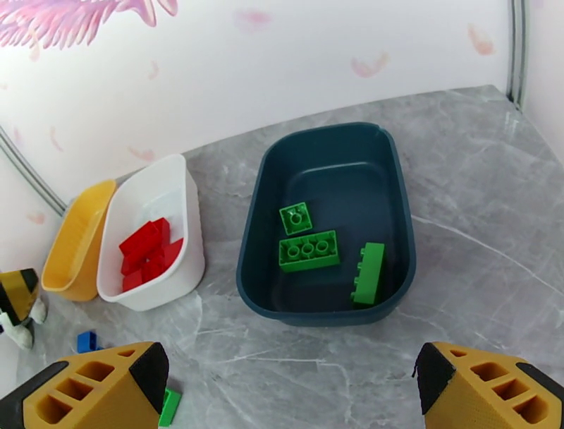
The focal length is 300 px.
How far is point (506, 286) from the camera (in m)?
0.24
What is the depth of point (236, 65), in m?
0.44
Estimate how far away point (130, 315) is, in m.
0.36
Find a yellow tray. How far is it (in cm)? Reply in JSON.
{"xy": [71, 265], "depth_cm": 47.3}
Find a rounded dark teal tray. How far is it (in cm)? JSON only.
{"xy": [341, 168], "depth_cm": 40.0}
